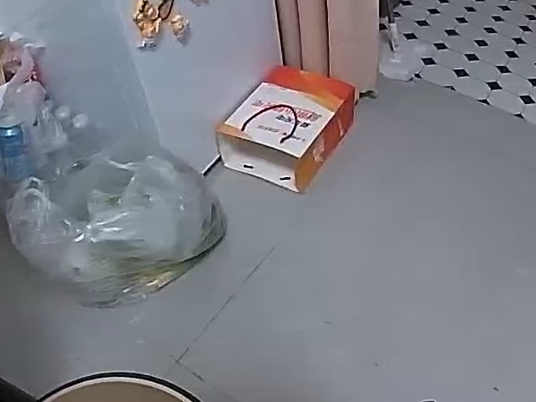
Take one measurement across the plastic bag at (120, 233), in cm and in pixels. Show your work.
True size ≈ 27.2 cm
Edges: (90, 159), (145, 292)
Apparent size = √((145 - 90)² + (292 - 159)²) = 144 px
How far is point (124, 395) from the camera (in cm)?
49.0
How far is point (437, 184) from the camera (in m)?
1.074
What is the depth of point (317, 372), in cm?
88.2
